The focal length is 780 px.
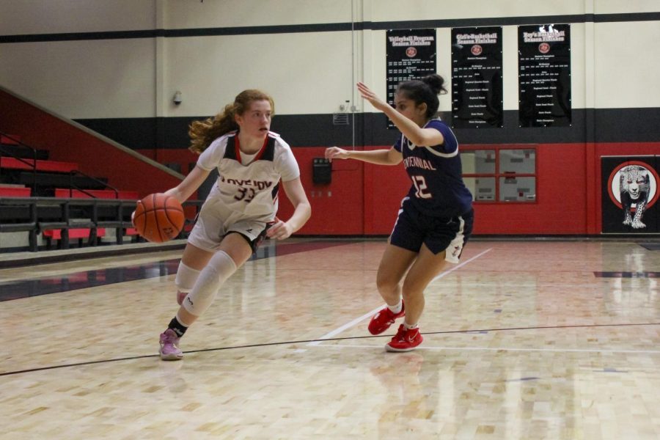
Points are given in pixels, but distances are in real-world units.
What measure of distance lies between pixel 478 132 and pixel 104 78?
8.54 metres

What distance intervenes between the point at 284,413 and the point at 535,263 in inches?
308

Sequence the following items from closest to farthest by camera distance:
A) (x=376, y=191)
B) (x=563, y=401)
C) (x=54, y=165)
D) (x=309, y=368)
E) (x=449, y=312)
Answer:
(x=563, y=401) < (x=309, y=368) < (x=449, y=312) < (x=54, y=165) < (x=376, y=191)

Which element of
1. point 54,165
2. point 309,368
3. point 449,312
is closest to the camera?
point 309,368

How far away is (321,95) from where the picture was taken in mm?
17156

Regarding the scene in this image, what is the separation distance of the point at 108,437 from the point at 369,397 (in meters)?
1.02

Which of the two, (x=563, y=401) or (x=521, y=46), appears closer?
(x=563, y=401)

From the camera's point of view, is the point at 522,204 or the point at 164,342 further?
the point at 522,204

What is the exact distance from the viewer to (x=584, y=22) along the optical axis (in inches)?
643

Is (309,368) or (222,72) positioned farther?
(222,72)

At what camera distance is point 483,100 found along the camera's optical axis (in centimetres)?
1661

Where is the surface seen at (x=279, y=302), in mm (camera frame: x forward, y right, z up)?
(6109, -399, -645)

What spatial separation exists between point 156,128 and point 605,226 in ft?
32.9

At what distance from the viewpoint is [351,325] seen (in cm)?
498

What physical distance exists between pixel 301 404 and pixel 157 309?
2.99 metres

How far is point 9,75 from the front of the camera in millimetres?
18250

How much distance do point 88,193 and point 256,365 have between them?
1108 centimetres

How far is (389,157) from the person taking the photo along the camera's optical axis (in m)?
4.23

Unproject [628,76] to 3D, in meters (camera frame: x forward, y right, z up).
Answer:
(16.19, 6.18, 2.97)

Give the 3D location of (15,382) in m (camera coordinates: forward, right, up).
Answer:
(3.32, -1.34, -0.69)

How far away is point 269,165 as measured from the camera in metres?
3.91

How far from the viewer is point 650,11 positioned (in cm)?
1606

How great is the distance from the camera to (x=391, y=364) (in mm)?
3703
